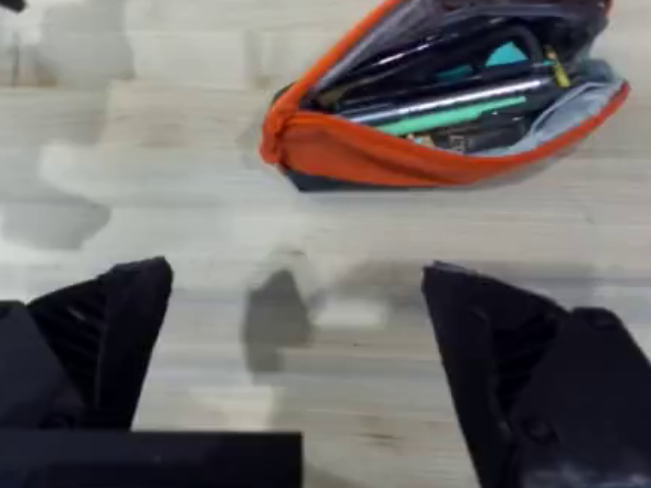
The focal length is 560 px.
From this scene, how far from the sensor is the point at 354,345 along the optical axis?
39.5 cm

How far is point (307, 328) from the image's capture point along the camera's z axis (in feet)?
1.305

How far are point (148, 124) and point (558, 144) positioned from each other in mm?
283

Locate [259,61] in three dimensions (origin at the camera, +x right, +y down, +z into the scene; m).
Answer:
(-0.049, -0.136, 0.413)

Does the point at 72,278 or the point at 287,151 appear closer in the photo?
the point at 287,151

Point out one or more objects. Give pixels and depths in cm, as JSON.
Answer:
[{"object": "pens", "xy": [455, 98], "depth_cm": 36.5}]

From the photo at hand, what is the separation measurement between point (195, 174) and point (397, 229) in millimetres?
153

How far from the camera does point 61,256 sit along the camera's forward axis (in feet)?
1.346

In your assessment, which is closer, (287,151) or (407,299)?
(287,151)

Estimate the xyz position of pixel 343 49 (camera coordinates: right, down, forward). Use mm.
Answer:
(10, -109, 312)

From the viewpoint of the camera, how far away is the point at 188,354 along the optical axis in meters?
0.401

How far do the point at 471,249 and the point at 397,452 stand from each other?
0.149 meters

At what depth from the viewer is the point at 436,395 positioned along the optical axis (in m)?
0.390

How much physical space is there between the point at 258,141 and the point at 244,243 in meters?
0.076

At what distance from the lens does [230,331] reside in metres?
0.401

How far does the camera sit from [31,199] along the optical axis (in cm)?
41.5

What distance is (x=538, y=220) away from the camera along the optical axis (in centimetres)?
39.5
